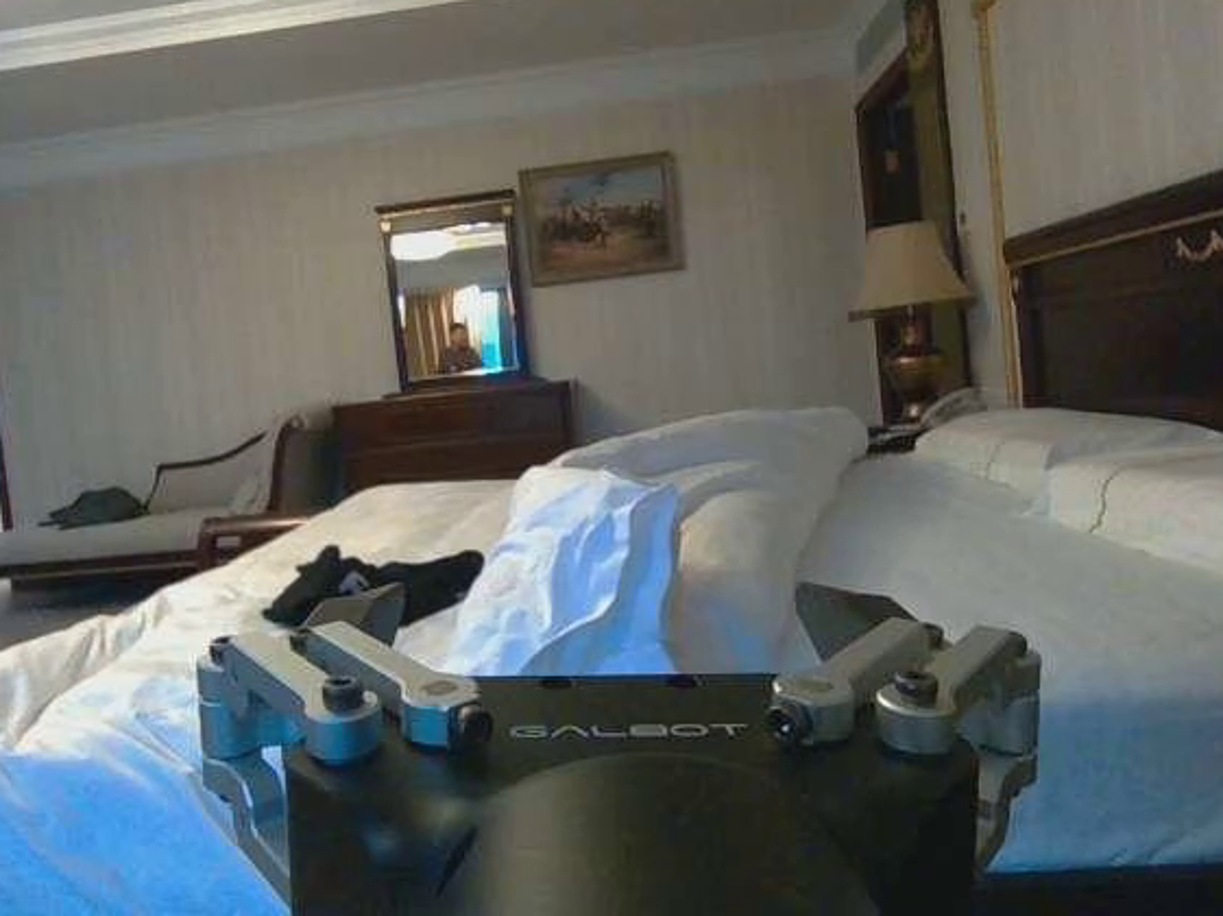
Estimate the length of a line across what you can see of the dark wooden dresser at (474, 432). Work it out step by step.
Real span ≈ 111.7 cm
Opposite edges: (338, 446), (572, 423)
Span in the image = sqrt((572 - 338)^2 + (446 - 423)^2) = 235 px
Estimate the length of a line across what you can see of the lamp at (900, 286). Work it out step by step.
Real span ≈ 54.0 cm
Opposite edges: (872, 232), (943, 367)
Span in the image = sqrt((943 - 872)^2 + (367 - 232)^2) = 153 px
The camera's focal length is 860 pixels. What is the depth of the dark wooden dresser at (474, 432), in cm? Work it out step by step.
Distance = focal length * real span / span in the image = 860 * 111.7 / 235 = 408.8 cm
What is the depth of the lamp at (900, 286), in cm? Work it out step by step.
Distance = focal length * real span / span in the image = 860 * 54.0 / 153 = 303.5 cm
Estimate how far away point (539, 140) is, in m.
4.392
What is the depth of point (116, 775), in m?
0.856
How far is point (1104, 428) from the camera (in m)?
1.842
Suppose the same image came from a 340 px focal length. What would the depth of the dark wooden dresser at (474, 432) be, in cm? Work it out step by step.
Distance = focal length * real span / span in the image = 340 * 111.7 / 235 = 161.6 cm
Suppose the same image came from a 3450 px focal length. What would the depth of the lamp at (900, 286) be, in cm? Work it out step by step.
Distance = focal length * real span / span in the image = 3450 * 54.0 / 153 = 1217.6 cm
